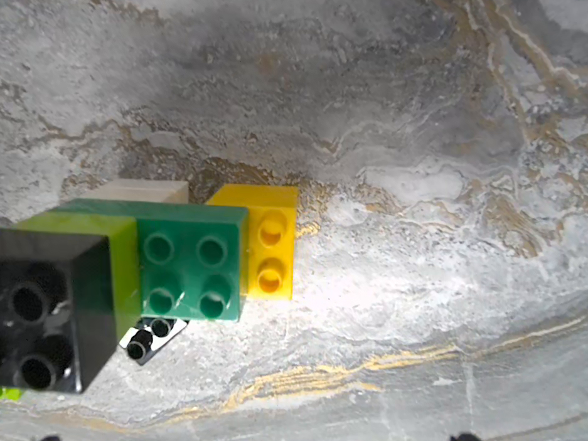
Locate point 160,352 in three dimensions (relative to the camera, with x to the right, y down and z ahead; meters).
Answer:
(-0.067, 0.060, 0.203)

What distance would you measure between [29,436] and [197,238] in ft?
0.58

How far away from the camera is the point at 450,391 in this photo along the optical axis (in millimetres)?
201

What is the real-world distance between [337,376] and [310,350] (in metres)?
0.02

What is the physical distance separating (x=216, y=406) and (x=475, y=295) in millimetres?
132

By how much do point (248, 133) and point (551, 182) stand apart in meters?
0.12

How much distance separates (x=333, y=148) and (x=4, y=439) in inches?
8.93

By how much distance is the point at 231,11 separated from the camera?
16.8 cm

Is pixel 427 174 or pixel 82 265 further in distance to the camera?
pixel 427 174

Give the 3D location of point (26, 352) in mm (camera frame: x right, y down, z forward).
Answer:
(-64, 29, 95)

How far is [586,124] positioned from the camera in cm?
17.2

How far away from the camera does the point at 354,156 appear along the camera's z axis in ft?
0.59

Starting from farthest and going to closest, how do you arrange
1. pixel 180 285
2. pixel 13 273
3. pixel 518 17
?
pixel 518 17, pixel 180 285, pixel 13 273

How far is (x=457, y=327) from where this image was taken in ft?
0.64

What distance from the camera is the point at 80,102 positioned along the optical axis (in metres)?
0.18

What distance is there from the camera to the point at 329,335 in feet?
0.65

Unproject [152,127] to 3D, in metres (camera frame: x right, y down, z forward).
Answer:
(-0.062, -0.038, 0.179)

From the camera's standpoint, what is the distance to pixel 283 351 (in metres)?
0.20

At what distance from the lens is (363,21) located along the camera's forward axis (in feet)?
0.55

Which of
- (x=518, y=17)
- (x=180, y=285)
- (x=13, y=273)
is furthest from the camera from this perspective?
(x=518, y=17)

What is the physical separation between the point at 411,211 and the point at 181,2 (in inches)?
4.88

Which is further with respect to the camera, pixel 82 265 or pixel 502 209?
pixel 502 209
